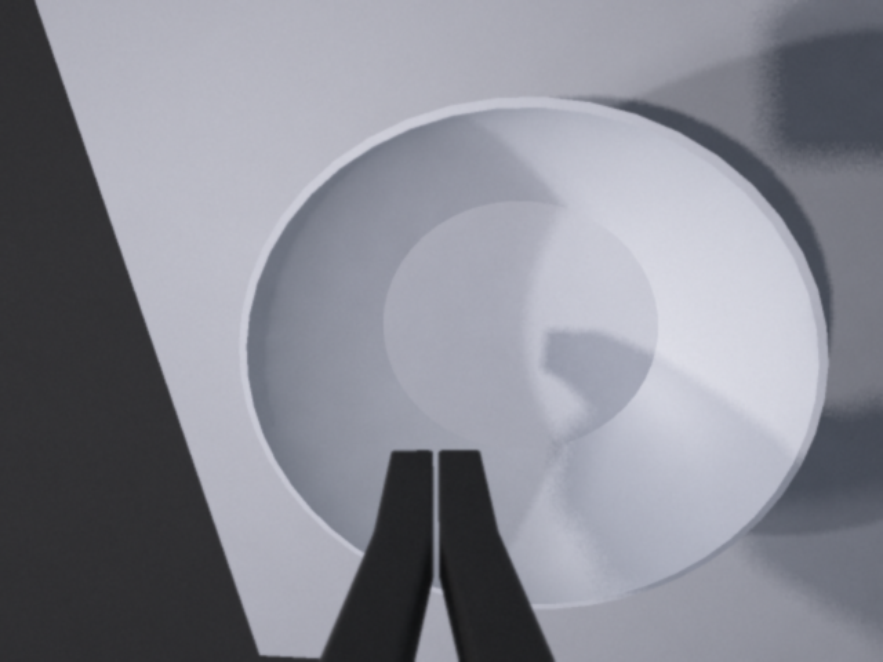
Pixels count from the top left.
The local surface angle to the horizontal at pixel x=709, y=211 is 58°.
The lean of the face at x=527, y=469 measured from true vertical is 46°.
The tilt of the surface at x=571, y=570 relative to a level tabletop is 67°.
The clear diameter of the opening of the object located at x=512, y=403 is 0.178 m.
